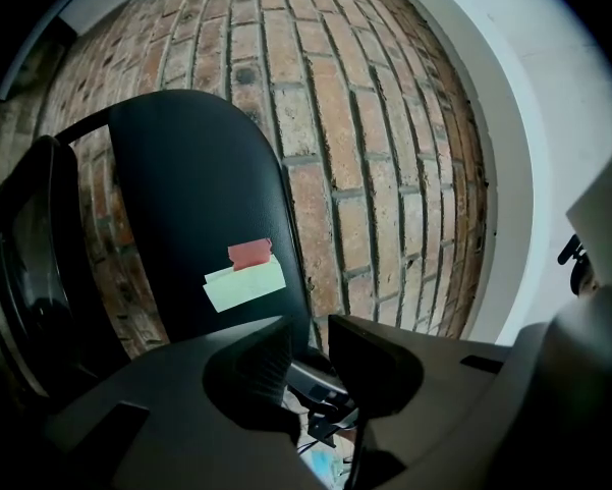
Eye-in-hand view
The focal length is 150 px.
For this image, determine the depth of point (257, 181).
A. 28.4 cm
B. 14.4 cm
B
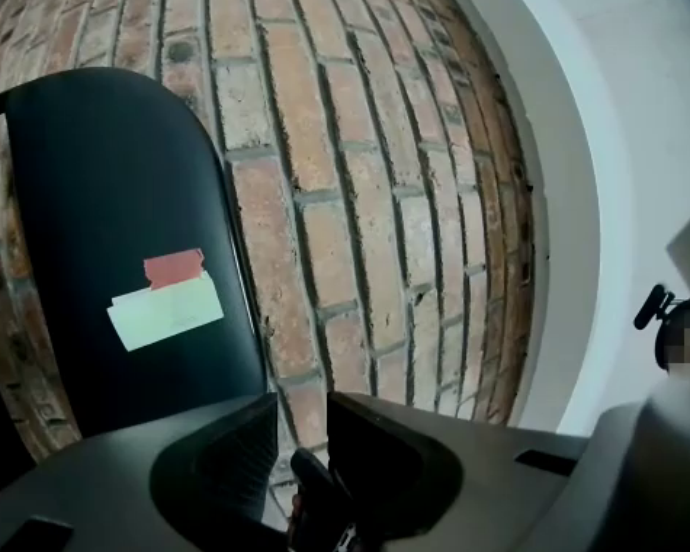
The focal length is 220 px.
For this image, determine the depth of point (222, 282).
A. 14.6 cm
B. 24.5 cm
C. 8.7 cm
A
